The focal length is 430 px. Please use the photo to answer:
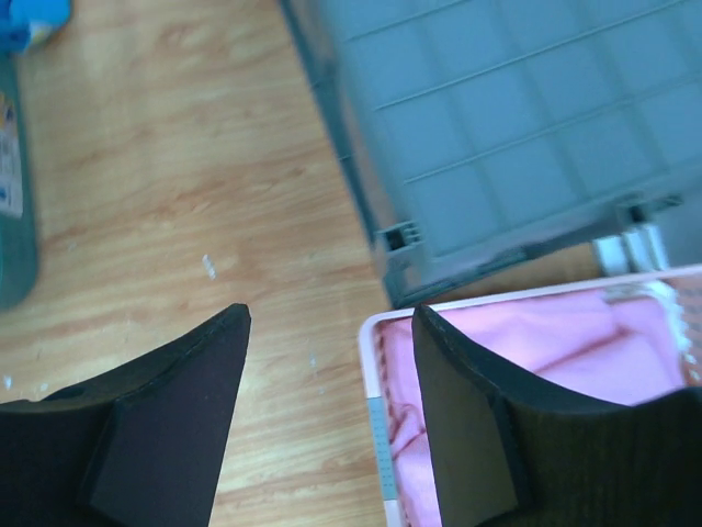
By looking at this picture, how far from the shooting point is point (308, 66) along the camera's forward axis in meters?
0.443

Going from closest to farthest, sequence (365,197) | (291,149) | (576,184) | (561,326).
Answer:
(576,184)
(561,326)
(365,197)
(291,149)

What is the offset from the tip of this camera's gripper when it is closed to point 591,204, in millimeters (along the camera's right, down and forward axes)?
(150, -53, 101)

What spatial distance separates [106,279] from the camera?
450 millimetres

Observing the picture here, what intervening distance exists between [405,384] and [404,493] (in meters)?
0.085

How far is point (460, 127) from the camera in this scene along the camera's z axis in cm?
26.2

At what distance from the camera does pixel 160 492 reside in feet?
0.266

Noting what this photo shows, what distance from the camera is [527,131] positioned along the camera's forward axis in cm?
26.0

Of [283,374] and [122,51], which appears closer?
[283,374]

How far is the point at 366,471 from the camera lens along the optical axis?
0.414m

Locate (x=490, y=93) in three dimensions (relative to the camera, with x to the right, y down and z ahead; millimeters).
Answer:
(89, -104, 265)

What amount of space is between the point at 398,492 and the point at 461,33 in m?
0.335

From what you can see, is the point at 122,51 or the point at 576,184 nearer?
the point at 576,184

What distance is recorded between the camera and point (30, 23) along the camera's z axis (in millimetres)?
446

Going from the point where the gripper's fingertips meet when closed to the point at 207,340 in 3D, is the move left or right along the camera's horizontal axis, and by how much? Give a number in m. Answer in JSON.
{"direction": "left", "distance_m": 0.030}

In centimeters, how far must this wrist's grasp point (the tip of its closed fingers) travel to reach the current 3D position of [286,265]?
29.2

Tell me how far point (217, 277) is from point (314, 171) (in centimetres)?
14.7

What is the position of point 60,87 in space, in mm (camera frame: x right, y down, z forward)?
(-320, -193, 470)

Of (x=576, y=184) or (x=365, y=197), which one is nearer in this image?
(x=576, y=184)

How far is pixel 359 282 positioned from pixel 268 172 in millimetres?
148

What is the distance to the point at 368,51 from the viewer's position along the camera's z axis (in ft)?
0.886

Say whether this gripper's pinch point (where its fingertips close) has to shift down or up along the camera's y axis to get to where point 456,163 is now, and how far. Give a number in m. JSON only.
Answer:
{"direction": "up", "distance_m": 0.079}

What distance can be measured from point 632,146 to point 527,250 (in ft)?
0.542

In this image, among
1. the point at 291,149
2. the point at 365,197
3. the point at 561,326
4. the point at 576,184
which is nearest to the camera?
the point at 576,184

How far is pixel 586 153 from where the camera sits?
25.6 centimetres

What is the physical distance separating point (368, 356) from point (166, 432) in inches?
10.44

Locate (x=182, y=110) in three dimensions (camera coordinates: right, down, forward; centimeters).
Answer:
(-17.8, -16.2, 45.7)
